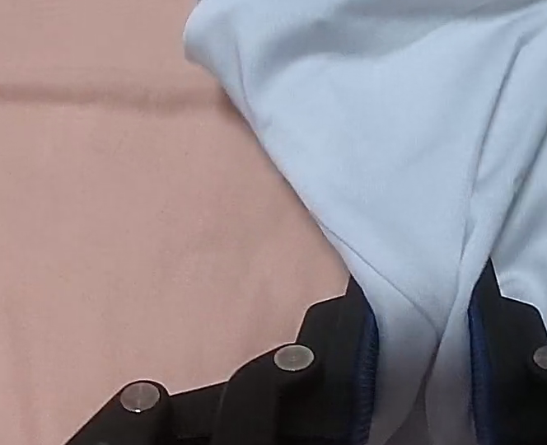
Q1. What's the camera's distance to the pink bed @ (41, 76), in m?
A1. 0.173 meters.

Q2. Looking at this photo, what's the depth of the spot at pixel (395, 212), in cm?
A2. 11.0 centimeters.

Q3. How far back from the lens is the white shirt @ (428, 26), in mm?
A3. 117 millimeters.

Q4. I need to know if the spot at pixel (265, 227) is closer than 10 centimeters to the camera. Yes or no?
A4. No.

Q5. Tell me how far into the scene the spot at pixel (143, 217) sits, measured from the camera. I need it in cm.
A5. 15.4 centimeters.

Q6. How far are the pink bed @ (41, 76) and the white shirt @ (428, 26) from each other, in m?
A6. 0.138 meters.

